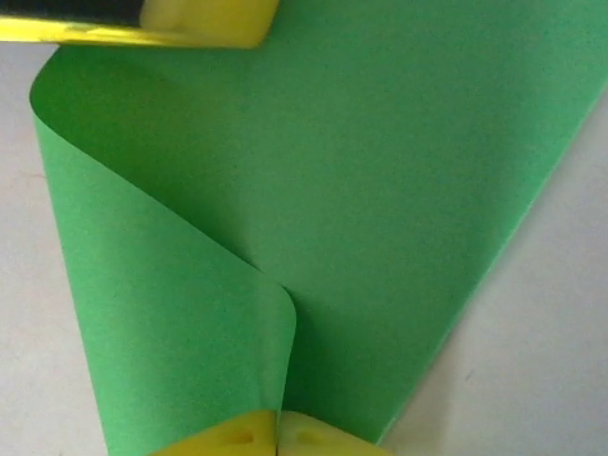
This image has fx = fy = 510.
> Need depth of pixel (x=350, y=297) from the camera.
A: 9.0 cm
B: 18.5 cm
A: 9.0 cm
> pixel (x=28, y=132) vs the paper at pixel (x=375, y=168), which is further away
A: the paper at pixel (x=375, y=168)
B: pixel (x=28, y=132)
B: pixel (x=28, y=132)
> How far away does pixel (x=273, y=420) sit from the point where this was shot?
A: 12.5 cm
B: 8.3 cm
C: 5.5 cm
B: 8.3 cm
> distance camera pixel (x=109, y=290)
A: 22.9 cm
B: 11.3 cm
B: 11.3 cm
> What's the straight distance from pixel (x=28, y=132) over to the paper at pixel (x=375, y=168)?
A: 14.7 cm
B: 9.4 cm
B: 9.4 cm
> Give me the direct distance from pixel (x=350, y=297) to pixel (x=509, y=211).
A: 5.6 cm
B: 2.9 cm
C: 10.8 cm
B: 2.9 cm
> In this picture, how far from the camera is pixel (x=314, y=31)?
A: 5.0 cm
B: 32.6 cm
C: 9.3 cm
D: 17.4 cm
C: 9.3 cm
> Tell me how far into the scene pixel (x=430, y=308) sits, measured from the camera.
A: 12.3 cm
B: 8.4 cm
B: 8.4 cm
